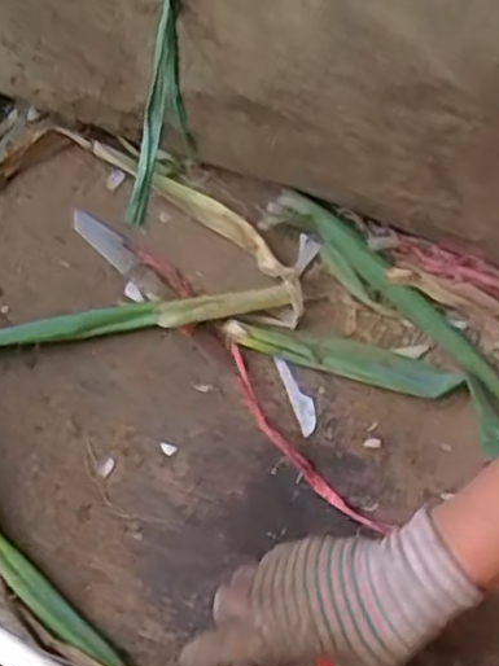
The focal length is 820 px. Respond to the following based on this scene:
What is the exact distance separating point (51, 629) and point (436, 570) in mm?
264

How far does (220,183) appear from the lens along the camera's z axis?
2.230ft

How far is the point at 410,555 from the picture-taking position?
0.450 m

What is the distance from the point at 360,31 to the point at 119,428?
0.304 metres

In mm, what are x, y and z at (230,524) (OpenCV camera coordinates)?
(-14, 139, 577)

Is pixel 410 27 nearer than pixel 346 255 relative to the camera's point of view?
Yes

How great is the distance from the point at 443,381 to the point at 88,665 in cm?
32.0

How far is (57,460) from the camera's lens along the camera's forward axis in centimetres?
59.5

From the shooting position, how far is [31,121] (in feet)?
2.249

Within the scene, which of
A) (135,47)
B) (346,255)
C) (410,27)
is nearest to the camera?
(410,27)

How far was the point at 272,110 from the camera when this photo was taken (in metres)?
0.560

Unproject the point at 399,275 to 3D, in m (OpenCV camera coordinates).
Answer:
(0.111, -0.039, 0.627)

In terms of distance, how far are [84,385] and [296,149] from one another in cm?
22.5

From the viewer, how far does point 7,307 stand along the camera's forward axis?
2.098 ft

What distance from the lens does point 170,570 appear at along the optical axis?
56.2 cm

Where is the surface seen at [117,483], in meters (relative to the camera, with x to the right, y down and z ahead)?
(-0.097, 0.111, 0.589)

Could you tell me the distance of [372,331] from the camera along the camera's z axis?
635 mm

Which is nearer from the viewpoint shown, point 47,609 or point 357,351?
point 47,609

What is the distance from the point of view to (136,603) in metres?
0.553

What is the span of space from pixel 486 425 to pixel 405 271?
129mm

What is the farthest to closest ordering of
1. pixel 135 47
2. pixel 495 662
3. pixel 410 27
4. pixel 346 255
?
pixel 346 255 → pixel 135 47 → pixel 495 662 → pixel 410 27

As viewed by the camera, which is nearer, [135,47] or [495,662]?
[495,662]

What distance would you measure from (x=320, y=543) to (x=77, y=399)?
0.234 metres
